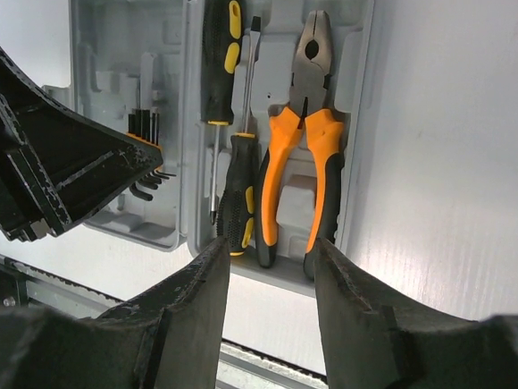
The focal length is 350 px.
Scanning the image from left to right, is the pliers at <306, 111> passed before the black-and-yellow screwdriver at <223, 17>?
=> no
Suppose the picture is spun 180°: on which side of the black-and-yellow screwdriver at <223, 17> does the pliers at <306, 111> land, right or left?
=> left
